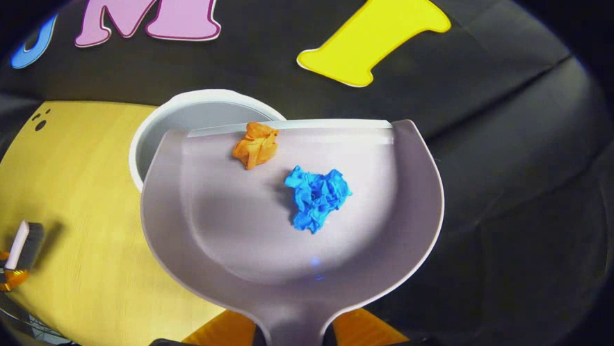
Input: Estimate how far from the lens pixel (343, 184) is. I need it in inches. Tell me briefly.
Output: Relative to the camera, pixel (343, 184) sits at a depth of 6.4 inches.
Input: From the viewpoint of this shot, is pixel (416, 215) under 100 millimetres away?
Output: no
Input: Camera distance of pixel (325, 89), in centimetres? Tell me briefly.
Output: The camera is separated from pixel (325, 89) by 41.6 centimetres.
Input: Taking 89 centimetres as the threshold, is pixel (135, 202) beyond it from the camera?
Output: no
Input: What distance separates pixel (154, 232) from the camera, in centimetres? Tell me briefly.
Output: The distance from the camera to pixel (154, 232) is 11.6 centimetres.
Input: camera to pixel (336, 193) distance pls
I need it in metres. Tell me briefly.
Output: In this image, the depth of pixel (336, 193) is roughly 0.158 metres.
